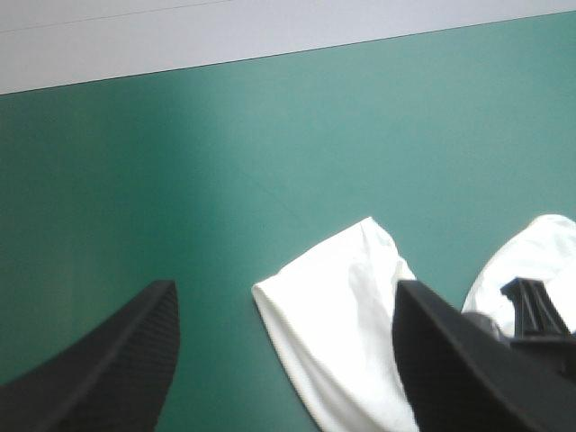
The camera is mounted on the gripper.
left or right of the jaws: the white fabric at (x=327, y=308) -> right
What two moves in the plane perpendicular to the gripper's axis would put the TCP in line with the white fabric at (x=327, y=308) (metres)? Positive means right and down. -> (0.041, 0.176)
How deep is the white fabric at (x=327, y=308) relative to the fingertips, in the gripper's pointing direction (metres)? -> 0.250
